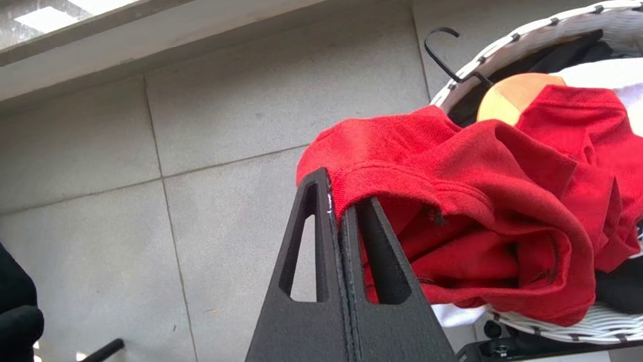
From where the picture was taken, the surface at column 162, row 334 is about 0.931 m away.
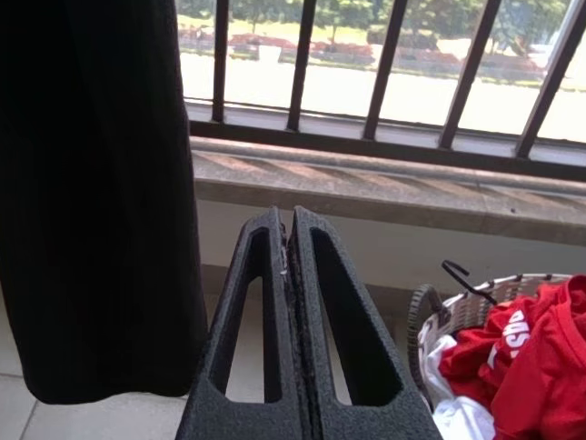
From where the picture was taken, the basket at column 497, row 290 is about 0.783 m away.
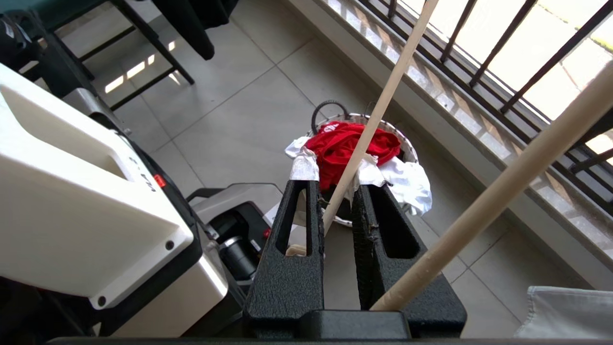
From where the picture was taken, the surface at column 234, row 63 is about 1.554 m away.
